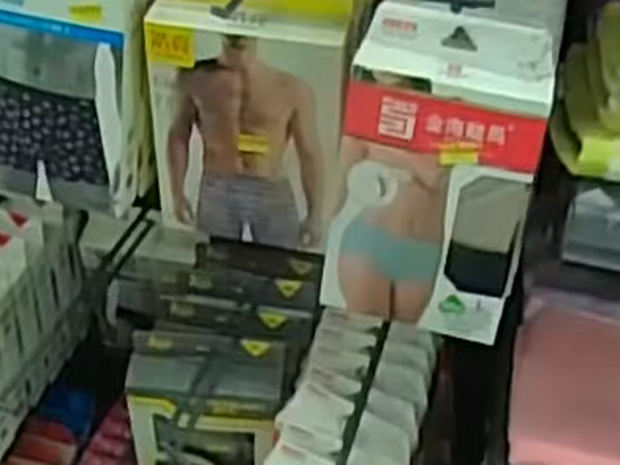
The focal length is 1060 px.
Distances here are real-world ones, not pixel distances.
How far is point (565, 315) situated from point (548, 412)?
0.354 feet

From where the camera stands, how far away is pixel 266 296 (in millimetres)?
995

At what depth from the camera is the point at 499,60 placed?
24.18 inches

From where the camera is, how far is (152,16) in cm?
68.5

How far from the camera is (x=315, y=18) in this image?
2.202 ft

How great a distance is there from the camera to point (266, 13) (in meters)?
0.676

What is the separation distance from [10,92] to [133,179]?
10.7 centimetres

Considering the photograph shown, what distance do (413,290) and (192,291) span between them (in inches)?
14.71

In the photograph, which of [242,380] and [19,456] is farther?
[19,456]

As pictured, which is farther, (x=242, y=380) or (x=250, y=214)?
(x=242, y=380)

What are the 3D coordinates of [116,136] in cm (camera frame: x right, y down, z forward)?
(-13.5, -6.6, 73.2)

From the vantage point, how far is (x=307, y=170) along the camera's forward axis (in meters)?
0.737

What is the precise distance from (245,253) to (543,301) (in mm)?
295

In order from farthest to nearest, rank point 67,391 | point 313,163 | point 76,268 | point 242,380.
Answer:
1. point 67,391
2. point 76,268
3. point 242,380
4. point 313,163

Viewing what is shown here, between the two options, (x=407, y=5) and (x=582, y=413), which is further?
(x=582, y=413)

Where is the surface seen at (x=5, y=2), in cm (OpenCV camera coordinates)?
(-20.2, -15.3, 68.9)

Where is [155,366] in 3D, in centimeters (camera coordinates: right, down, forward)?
(-13.6, 11.8, 93.6)

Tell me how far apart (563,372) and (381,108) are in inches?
12.25

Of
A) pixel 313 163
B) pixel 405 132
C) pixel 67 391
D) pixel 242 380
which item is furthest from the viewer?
pixel 67 391

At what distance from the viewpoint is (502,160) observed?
61.8cm

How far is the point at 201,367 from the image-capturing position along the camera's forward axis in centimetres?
91.8

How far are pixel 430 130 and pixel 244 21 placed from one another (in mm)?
147

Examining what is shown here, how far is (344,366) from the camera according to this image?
3.099 feet
